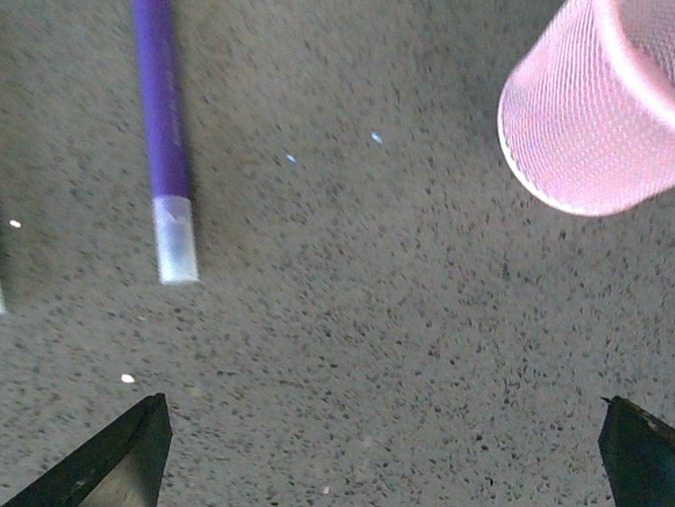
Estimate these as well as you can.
Question: How far is the purple pen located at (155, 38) laterally from where the fingertips are?
Answer: left by 0.081 m

Question: Teleop check — nudging the hand 0.3 m forward, would it still be short of the purple pen? Write 1 for yes and 0 for no.
Answer: 0

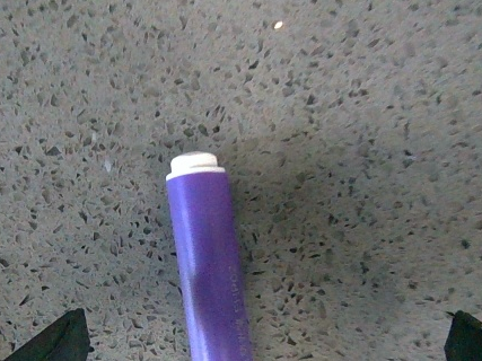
Question: How far is the purple pen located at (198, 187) laterally from where the fingertips are?
Answer: left by 0.014 m

Question: Teleop check — nudging the hand 0.011 m forward, would it still be short of the purple pen? Write 1 for yes and 0 for no.
Answer: 1

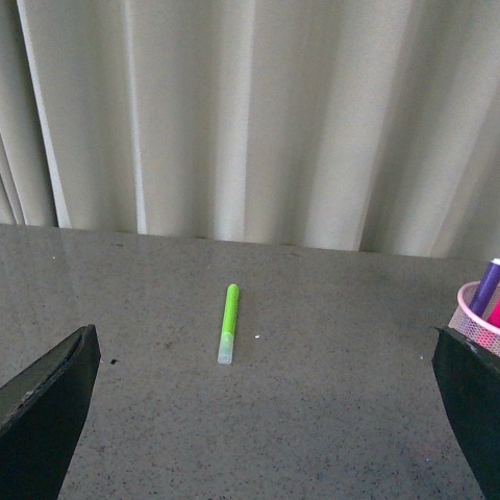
Question: How far is the purple pen laterally from where the fingertips are?
Answer: right by 0.260 m

Question: Teleop check — nudging the hand 0.5 m forward, would it still be short of the purple pen? Write 1 for yes and 0 for no.
Answer: 0

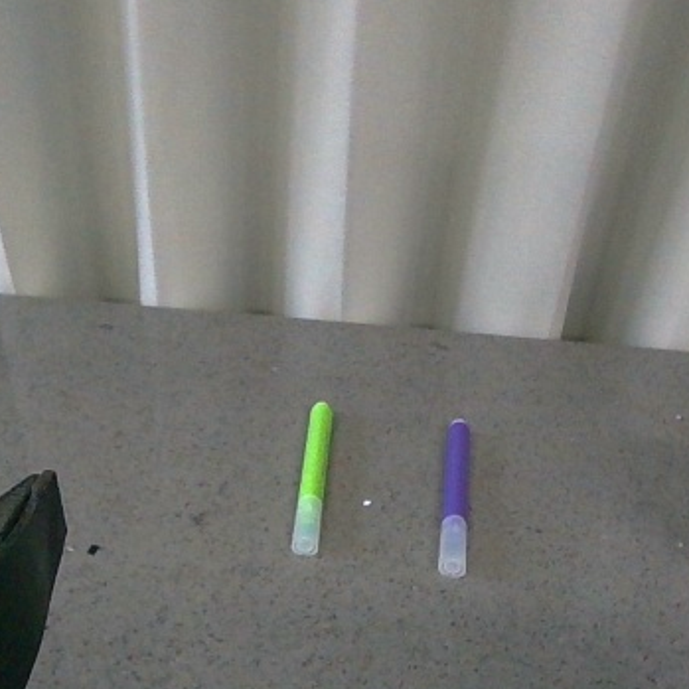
Question: How far is the purple pen laterally from where the fingertips are?
Answer: right by 0.080 m

Question: Teleop check — nudging the hand 0.64 m forward, would it still be short of the purple pen? Write 1 for yes and 0 for no.
Answer: 0

